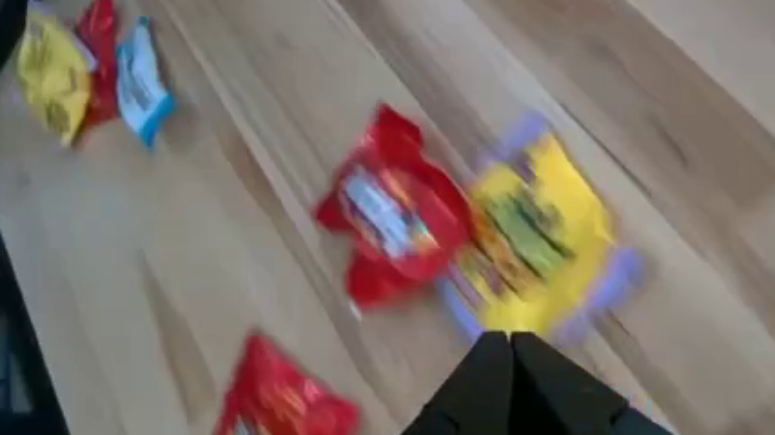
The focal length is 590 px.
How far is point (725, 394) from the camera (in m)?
0.194
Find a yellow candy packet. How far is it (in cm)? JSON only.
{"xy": [543, 272], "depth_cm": 21.7}
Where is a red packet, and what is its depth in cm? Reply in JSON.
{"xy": [285, 428], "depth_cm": 27.1}
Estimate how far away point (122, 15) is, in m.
0.385
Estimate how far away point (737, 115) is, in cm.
19.9
